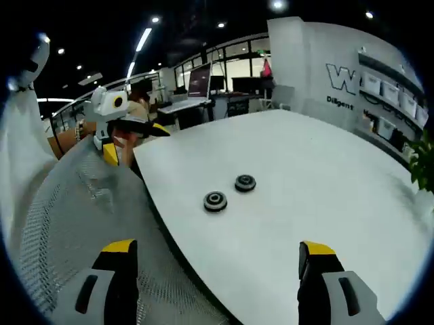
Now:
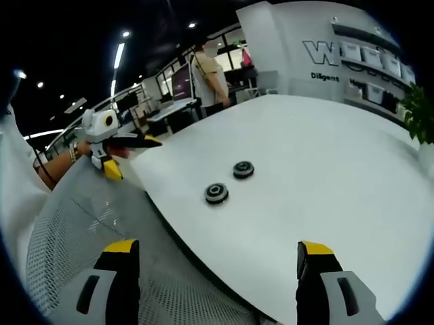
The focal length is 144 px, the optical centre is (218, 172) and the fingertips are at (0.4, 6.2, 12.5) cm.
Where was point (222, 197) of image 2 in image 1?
[221, 207]
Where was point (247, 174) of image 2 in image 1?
[248, 188]
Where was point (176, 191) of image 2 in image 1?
[176, 192]
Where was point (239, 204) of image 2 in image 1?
[236, 216]
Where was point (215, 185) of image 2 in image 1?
[216, 193]
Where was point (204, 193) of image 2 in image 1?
[203, 200]
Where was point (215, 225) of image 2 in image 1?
[212, 234]
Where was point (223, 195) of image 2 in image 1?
[222, 204]
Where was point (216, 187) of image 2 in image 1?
[216, 195]
